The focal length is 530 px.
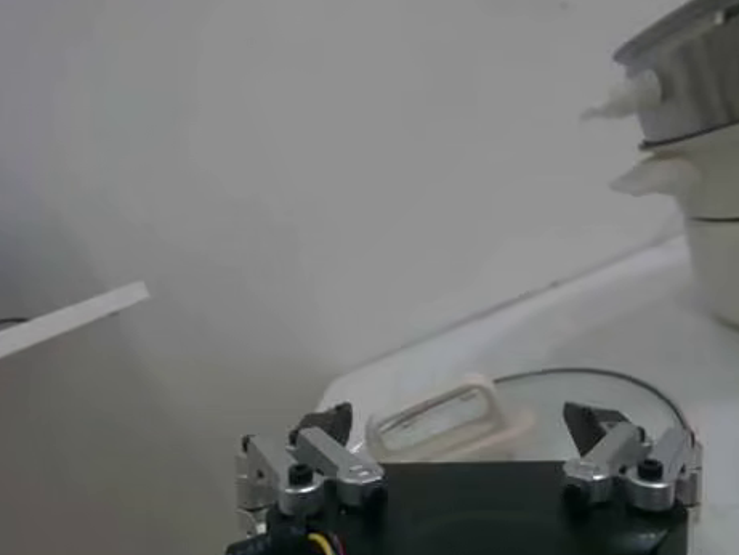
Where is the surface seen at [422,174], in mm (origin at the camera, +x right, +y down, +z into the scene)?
(70, -133, 680)

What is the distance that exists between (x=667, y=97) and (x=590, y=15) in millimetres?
376

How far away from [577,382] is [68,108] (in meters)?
0.705

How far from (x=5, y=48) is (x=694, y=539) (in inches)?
34.60

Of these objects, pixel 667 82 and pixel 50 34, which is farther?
pixel 50 34

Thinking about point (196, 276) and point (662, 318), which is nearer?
point (662, 318)

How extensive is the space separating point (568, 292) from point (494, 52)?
12.25 inches

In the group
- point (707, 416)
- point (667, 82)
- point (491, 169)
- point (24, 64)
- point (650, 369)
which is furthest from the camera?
point (24, 64)

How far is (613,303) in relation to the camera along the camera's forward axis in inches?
20.32

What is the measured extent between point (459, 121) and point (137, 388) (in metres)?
0.581

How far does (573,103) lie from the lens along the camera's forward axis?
64.0cm

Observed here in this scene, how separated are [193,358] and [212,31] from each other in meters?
0.429

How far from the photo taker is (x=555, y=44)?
2.074 feet

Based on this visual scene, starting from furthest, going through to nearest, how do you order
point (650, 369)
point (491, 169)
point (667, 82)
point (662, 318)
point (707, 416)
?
point (491, 169), point (662, 318), point (650, 369), point (667, 82), point (707, 416)

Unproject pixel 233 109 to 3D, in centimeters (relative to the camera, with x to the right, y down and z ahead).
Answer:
(-17.0, -21.3, 69.8)

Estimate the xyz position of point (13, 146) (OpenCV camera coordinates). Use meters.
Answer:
(-0.460, -0.170, 0.745)

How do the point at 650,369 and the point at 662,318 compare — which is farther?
the point at 662,318

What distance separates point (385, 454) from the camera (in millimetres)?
328

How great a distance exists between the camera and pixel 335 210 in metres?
0.703

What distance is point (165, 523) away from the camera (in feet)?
2.686

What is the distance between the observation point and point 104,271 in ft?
2.494

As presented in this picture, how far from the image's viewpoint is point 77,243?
2.487 feet

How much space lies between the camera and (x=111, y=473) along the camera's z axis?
81.5cm
